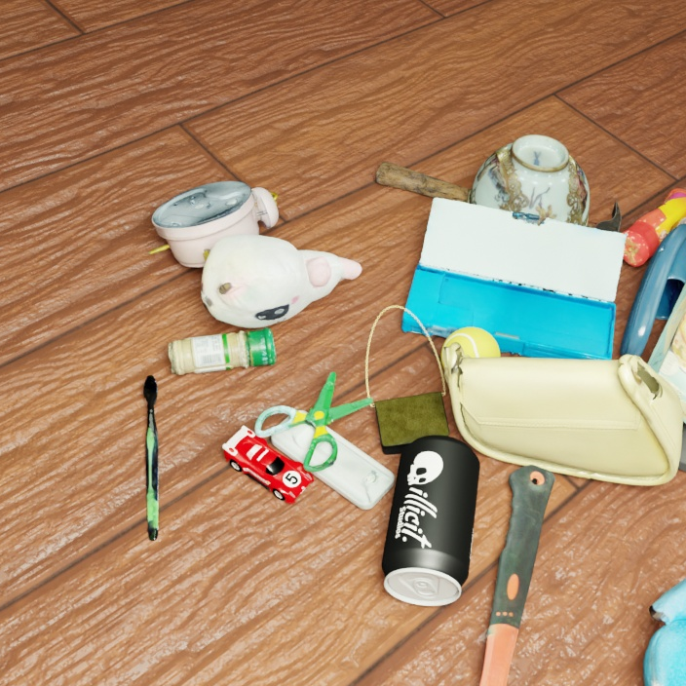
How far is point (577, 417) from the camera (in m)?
0.86
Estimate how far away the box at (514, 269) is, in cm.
106.5
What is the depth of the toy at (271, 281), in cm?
99.0
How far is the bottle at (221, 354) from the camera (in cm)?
96.2
